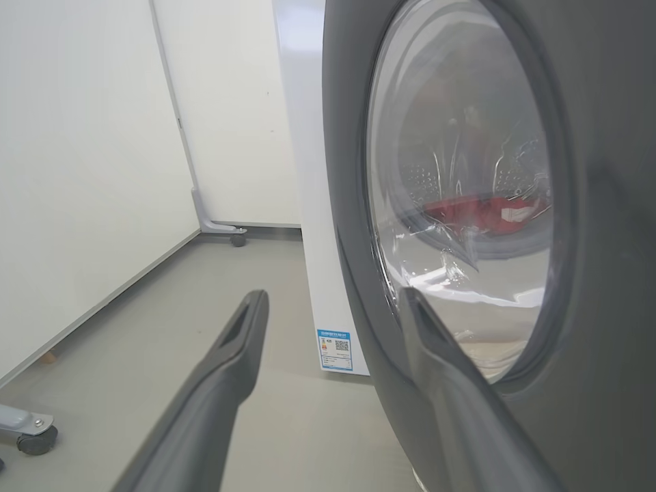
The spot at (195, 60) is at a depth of 1117 mm.
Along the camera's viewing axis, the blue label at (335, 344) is 621 mm out.
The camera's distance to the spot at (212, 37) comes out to 1071 mm.
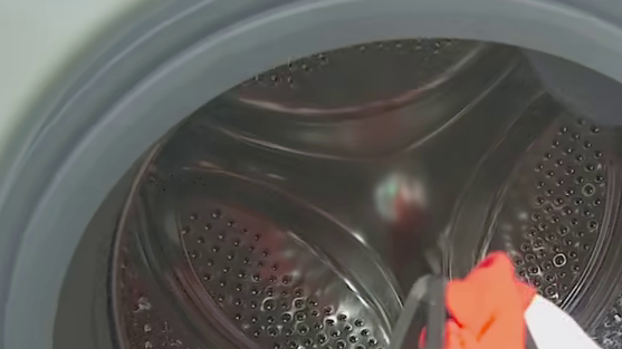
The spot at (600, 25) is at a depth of 157 mm.
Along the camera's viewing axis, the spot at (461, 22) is 167 mm out.
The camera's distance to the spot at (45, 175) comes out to 196 mm.
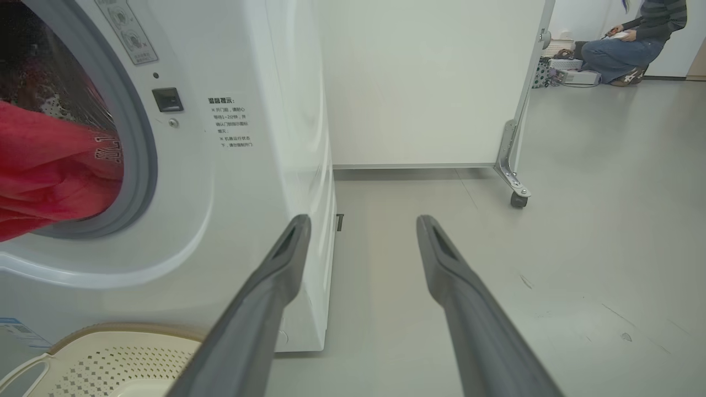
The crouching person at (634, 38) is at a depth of 1951 mm.
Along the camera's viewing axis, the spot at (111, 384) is 435 mm out.
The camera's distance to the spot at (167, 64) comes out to 224 mm.
